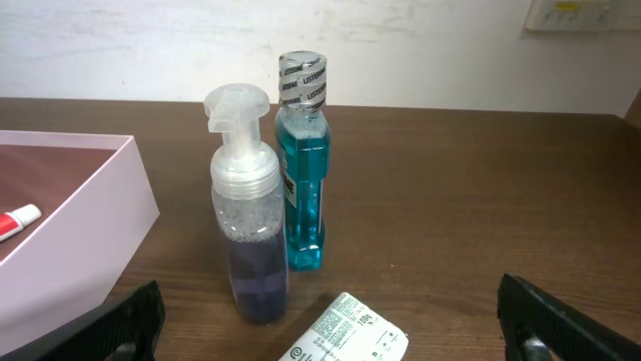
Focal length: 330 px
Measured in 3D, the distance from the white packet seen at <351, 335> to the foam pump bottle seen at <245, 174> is 122 millimeters.
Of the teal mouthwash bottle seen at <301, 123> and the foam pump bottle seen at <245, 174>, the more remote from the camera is the teal mouthwash bottle.
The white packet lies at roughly 207 millimeters from the camera.
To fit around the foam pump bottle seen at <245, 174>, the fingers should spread 40 millimeters.
